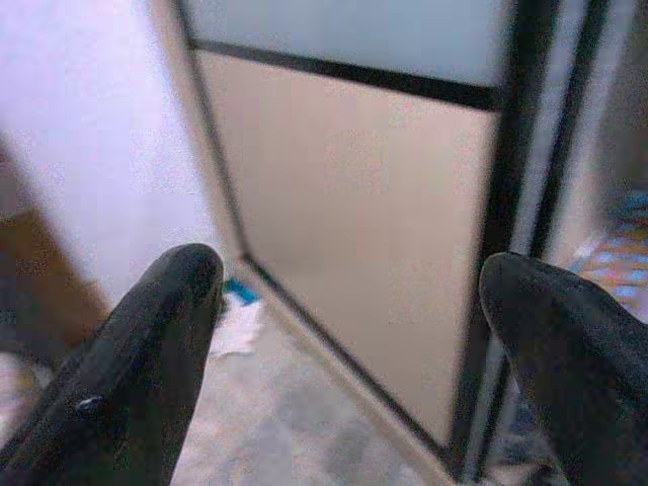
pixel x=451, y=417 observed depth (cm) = 64
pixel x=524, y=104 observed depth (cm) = 33
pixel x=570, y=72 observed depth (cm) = 32
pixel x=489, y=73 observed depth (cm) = 35
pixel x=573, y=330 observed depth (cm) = 7
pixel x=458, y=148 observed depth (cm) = 40
